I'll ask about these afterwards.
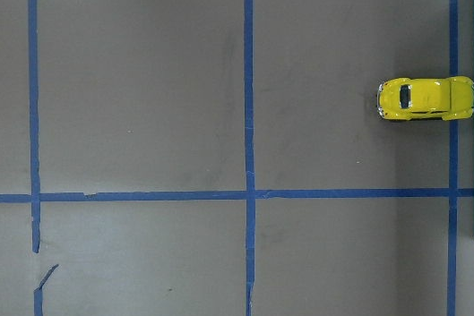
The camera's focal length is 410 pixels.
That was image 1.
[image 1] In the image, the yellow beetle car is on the right.
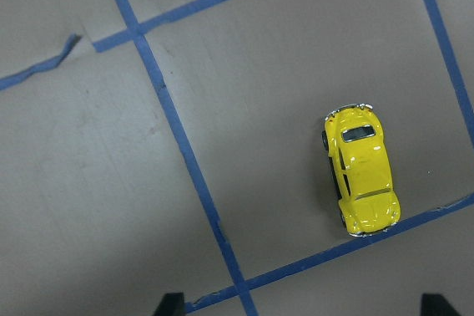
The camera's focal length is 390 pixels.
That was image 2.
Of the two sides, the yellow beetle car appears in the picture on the right.
